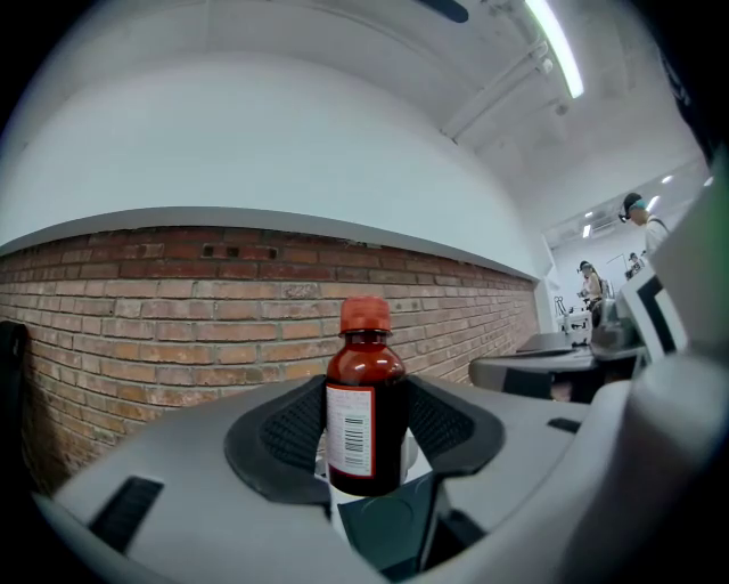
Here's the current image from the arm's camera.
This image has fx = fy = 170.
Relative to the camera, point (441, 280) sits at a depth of 82.8 cm.
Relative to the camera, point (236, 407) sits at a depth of 5.7 cm.
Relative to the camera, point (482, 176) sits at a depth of 145.2 cm.
